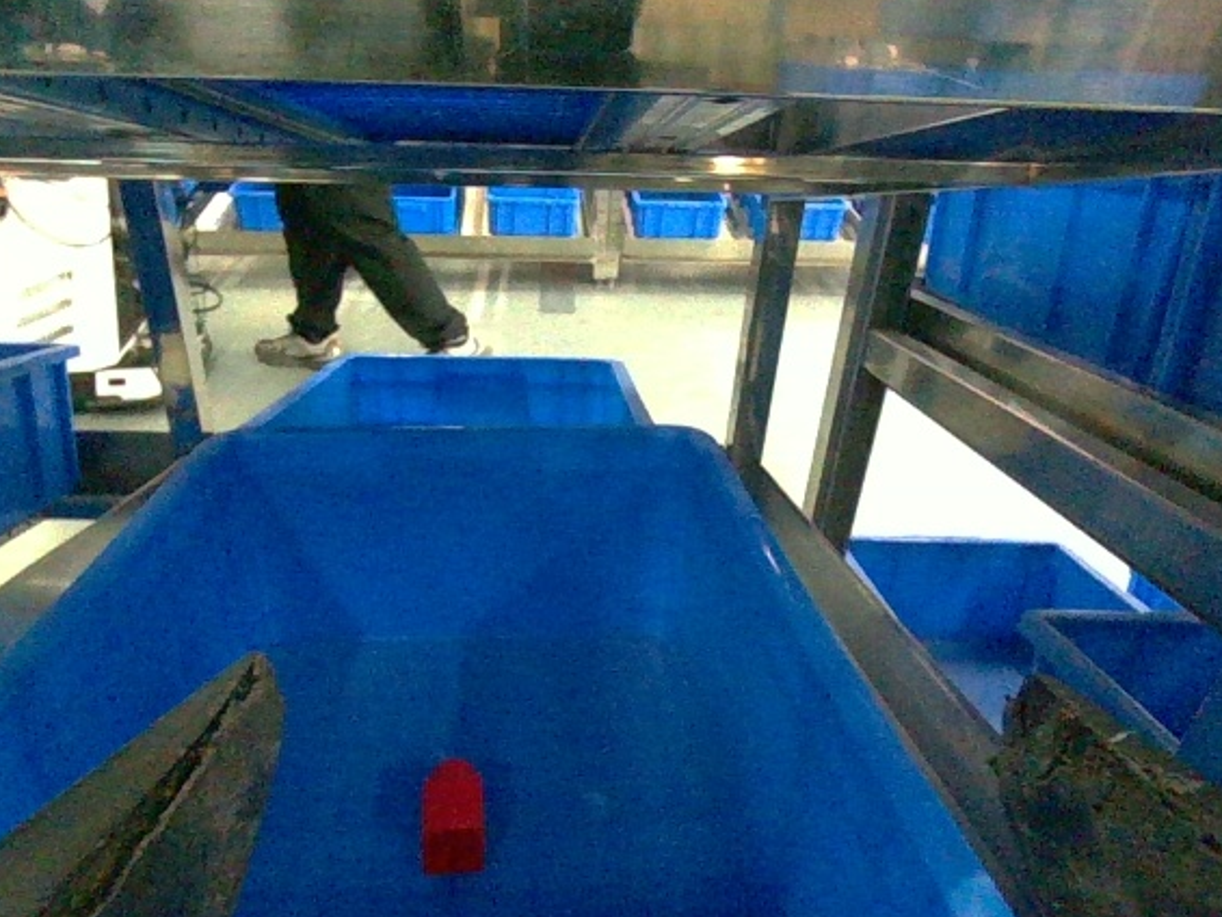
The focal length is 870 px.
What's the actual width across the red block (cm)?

3.1

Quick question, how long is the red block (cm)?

5.7

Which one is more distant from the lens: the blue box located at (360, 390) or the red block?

blue box

